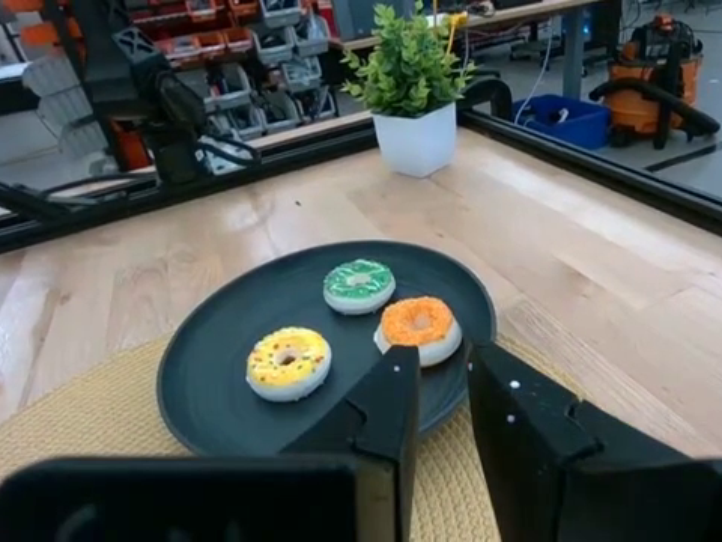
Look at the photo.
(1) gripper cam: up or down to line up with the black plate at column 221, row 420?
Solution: down
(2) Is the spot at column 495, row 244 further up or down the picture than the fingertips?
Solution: up
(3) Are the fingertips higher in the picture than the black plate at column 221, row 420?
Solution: yes
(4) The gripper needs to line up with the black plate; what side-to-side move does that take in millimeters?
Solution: left: 103
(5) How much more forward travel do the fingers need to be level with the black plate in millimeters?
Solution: 118
